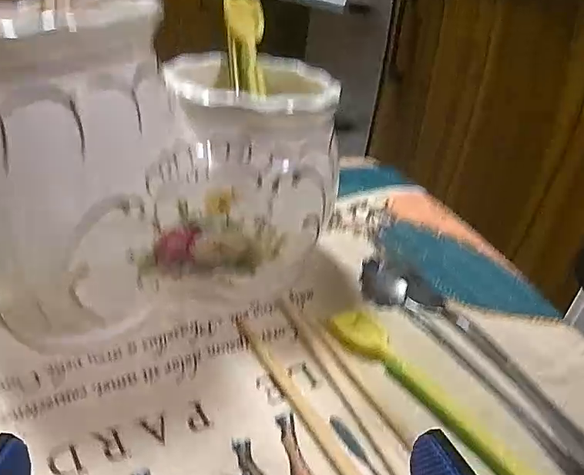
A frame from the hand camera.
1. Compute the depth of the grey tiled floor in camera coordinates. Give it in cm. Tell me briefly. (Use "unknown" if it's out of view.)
unknown
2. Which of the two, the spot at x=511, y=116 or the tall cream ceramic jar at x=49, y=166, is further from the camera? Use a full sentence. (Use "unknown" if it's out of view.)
Between the spot at x=511, y=116 and the tall cream ceramic jar at x=49, y=166, the object deeper in the scene is the spot at x=511, y=116.
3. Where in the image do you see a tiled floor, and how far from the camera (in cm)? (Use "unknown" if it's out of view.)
unknown
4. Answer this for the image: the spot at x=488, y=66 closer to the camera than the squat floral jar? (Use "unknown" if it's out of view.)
No.
